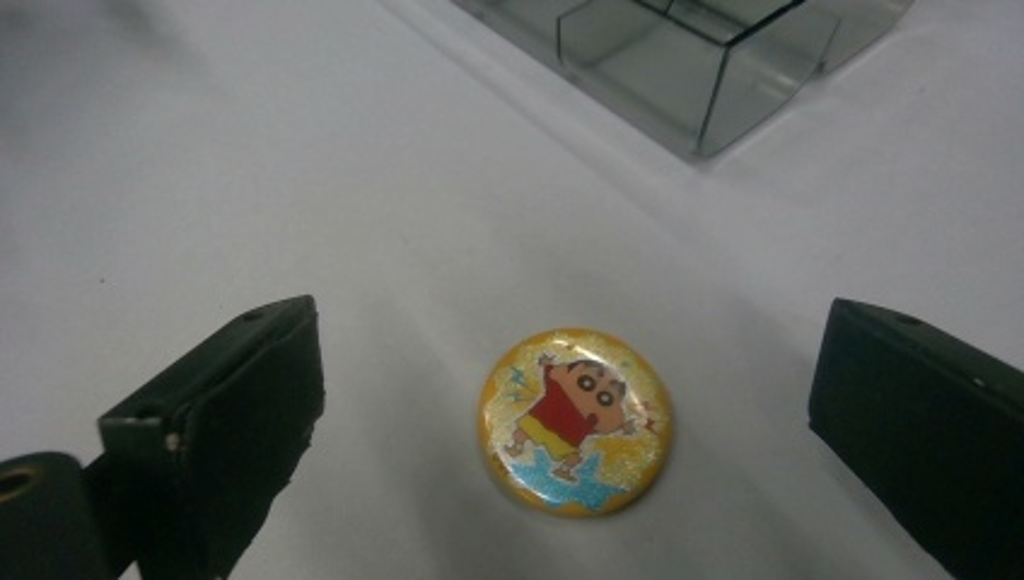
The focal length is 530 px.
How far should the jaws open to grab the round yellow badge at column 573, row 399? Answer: 0.043 meters.
